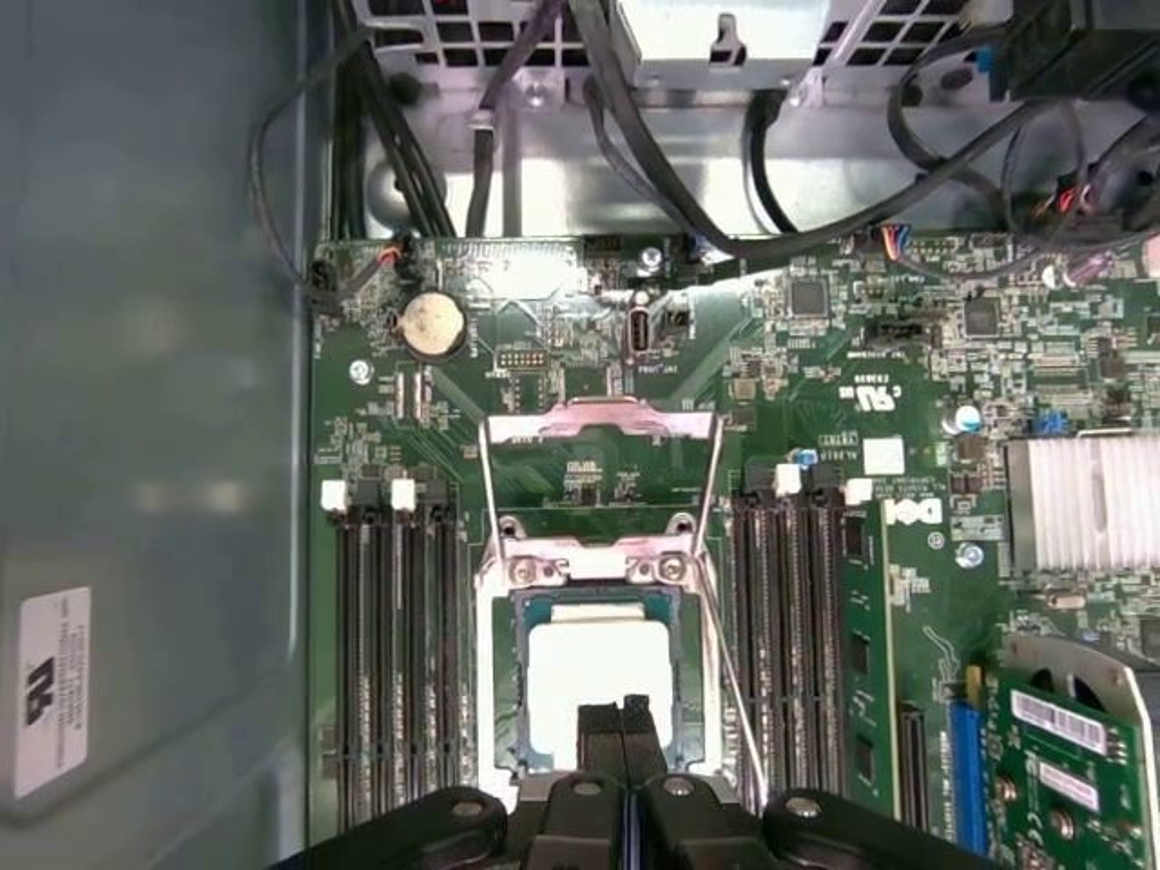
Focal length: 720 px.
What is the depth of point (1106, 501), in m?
0.22
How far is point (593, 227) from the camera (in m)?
0.25
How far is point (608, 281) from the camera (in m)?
0.24
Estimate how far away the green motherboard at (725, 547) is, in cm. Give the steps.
Actual size ≈ 22.5 cm
Endpoints: (311, 538), (1012, 554)
Size in pixels = √((1012 - 311)² + (554 - 538)²) = 701 px
Distance = focal length × actual size / size in pixels = 720 × 22.5 / 701 = 23.1 cm
